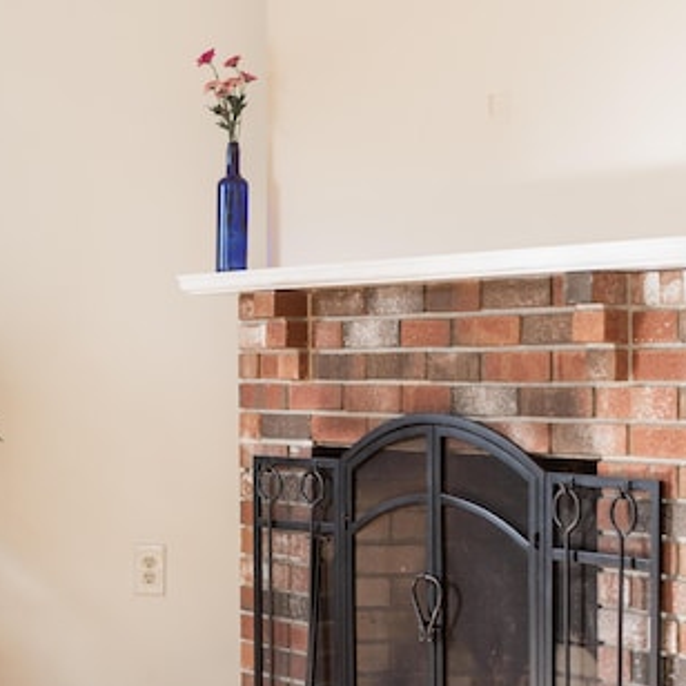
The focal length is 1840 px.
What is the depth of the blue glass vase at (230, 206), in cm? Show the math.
Opposite edges: (234, 140), (232, 272)
Real size ≈ 29.7 cm
Size in the image = √((234 − 232)² + (272 − 140)²) = 132 px
Depth = focal length × real size / size in the image = 1840 × 29.7 / 132 = 414.0 cm
